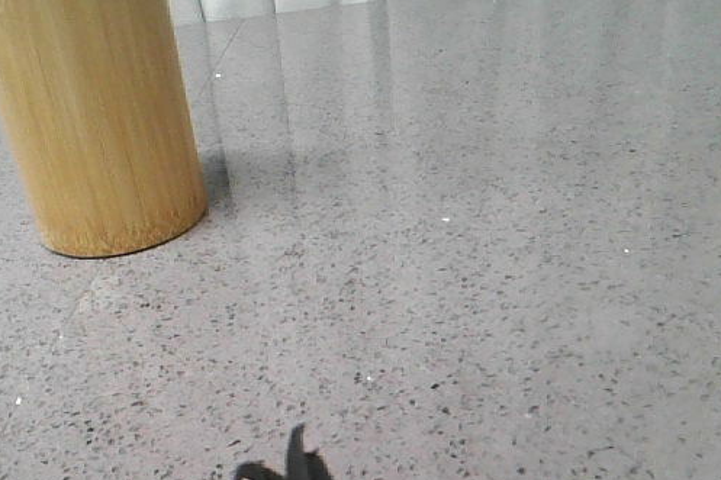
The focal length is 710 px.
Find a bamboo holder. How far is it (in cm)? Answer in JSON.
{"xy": [86, 112], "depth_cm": 28.0}
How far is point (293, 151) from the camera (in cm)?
39.3
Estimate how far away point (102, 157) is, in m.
0.290
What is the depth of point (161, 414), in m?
0.222
